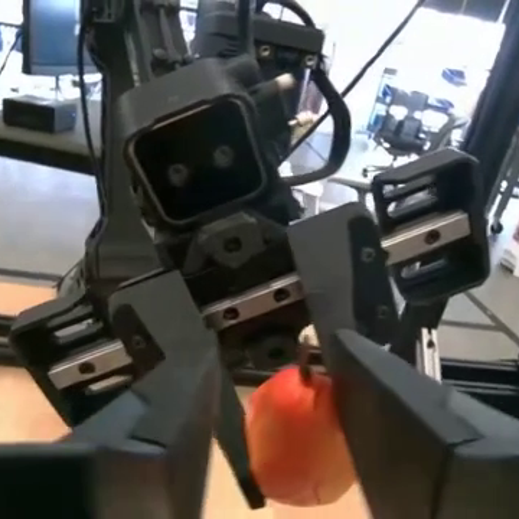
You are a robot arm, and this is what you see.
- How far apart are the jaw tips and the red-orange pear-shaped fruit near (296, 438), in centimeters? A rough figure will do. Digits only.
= 2
